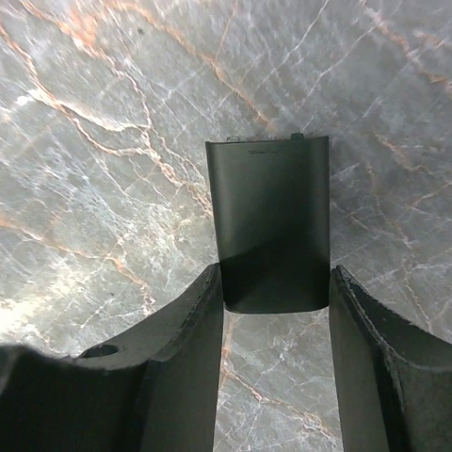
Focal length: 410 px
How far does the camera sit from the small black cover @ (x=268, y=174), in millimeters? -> 130
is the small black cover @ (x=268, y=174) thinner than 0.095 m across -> yes
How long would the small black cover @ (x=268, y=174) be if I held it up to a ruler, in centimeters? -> 6.1
